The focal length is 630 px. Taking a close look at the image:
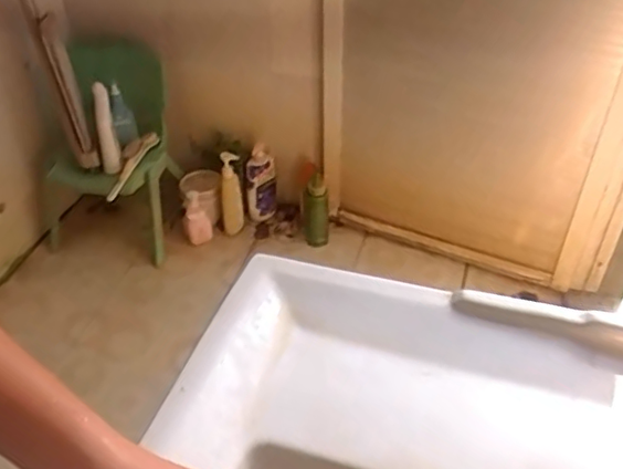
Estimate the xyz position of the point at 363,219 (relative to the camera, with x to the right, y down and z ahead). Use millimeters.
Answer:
(148, -42, 1776)

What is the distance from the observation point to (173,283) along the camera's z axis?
170.3 cm

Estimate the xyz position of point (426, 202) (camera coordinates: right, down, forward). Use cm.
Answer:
(31.0, -8.5, 168.6)

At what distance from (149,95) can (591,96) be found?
3.692 ft

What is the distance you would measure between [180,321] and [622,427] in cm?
127.4

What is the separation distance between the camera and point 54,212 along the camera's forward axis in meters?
1.774

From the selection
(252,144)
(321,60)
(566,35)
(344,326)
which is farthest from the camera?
(252,144)

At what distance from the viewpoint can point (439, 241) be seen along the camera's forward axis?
5.602 feet

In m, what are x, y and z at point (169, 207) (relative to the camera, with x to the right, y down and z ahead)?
(-0.403, -0.077, 1.782)

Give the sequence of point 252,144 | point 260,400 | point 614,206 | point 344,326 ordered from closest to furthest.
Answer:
point 260,400 < point 344,326 < point 614,206 < point 252,144

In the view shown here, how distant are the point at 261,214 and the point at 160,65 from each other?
19.67 inches

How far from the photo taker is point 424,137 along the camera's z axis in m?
1.609

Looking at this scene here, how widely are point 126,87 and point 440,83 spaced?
85.5cm

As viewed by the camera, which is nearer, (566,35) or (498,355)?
(498,355)

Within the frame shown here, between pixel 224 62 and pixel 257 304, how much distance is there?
1.258 meters

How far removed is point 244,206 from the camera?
179.5 cm

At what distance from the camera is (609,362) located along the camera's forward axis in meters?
0.521

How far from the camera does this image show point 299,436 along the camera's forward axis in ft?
1.630

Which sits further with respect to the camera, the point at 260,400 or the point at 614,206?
the point at 614,206

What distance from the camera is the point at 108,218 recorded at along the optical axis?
1.800 meters

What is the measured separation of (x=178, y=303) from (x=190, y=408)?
1.197 metres

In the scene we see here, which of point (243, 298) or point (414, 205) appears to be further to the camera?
point (414, 205)

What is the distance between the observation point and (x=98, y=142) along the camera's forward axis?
1588 millimetres
